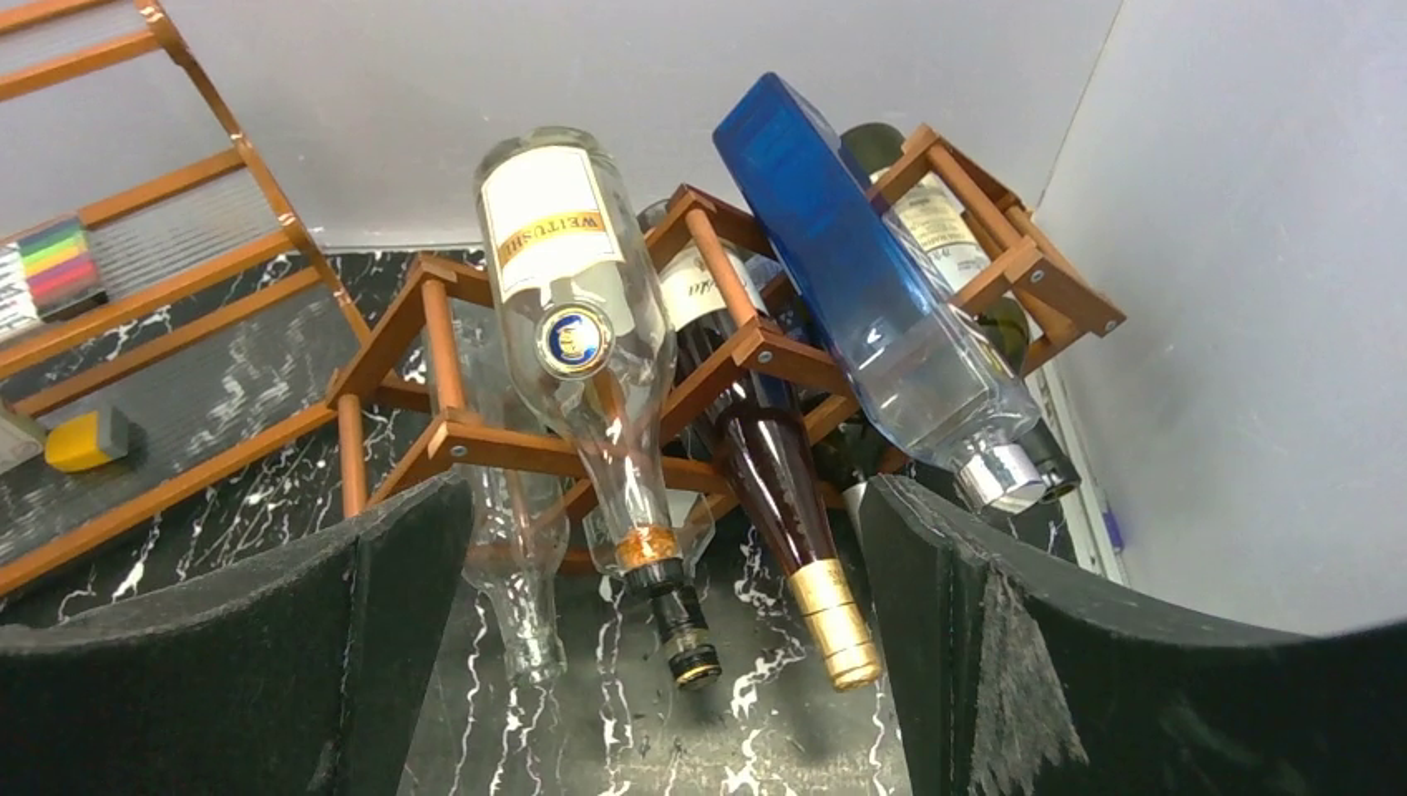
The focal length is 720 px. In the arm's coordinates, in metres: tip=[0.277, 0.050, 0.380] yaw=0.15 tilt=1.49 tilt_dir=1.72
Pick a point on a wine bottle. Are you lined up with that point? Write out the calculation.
Wine bottle: at (769, 455)
Going straight down, the gripper lands at: (731, 774)
Offset right in the picture ≈ 0.032 m
Offset up in the picture ≈ 0.139 m
Picture right, in the arm's axes = (cos(yaw), sin(yaw)) = (cos(0.15), sin(0.15)) = (0.989, 0.149)
Picture up, in the arm's axes = (-sin(yaw), cos(yaw)) = (-0.149, 0.989)
Move = offset right · picture right + offset up · picture up = 0.032 · (0.989, 0.149) + 0.139 · (-0.149, 0.989) = (0.011, 0.142) m
Target = tip + move = (0.277, 0.050) + (0.011, 0.142) = (0.288, 0.192) m
Length of the move = √(0.011² + 0.142²) = 0.142 m
Lined up (within 0.02 m)? 0.142 ≥ 0.02, so no
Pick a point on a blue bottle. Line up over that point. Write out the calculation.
Blue bottle: at (847, 282)
Going straight down, the gripper lands at: (731, 774)
Offset right in the picture ≈ 0.078 m
Offset up in the picture ≈ 0.199 m
Picture right, in the arm's axes = (cos(yaw), sin(yaw)) = (cos(0.15), sin(0.15)) = (0.989, 0.149)
Picture up, in the arm's axes = (-sin(yaw), cos(yaw)) = (-0.149, 0.989)
Move = offset right · picture right + offset up · picture up = 0.078 · (0.989, 0.149) + 0.199 · (-0.149, 0.989) = (0.047, 0.208) m
Target = tip + move = (0.277, 0.050) + (0.047, 0.208) = (0.324, 0.258) m
Length of the move = √(0.047² + 0.208²) = 0.213 m
Lined up before moving (within 0.02 m)? 0.213 ≥ 0.02, so no
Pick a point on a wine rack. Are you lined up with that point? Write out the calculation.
Wine rack: at (498, 446)
Going straight down, the gripper lands at: (731, 774)
Offset right in the picture ≈ -0.099 m
Offset up in the picture ≈ 0.111 m
Picture right, in the arm's axes = (cos(yaw), sin(yaw)) = (cos(0.15), sin(0.15)) = (0.989, 0.149)
Picture up, in the arm's axes = (-sin(yaw), cos(yaw)) = (-0.149, 0.989)
Move = offset right · picture right + offset up · picture up = -0.099 · (0.989, 0.149) + 0.111 · (-0.149, 0.989) = (-0.114, 0.095) m
Target = tip + move = (0.277, 0.050) + (-0.114, 0.095) = (0.163, 0.145) m
Length of the move = √((-0.114)² + 0.095²) = 0.148 m
Lined up (within 0.02 m)? 0.148 ≥ 0.02, so no
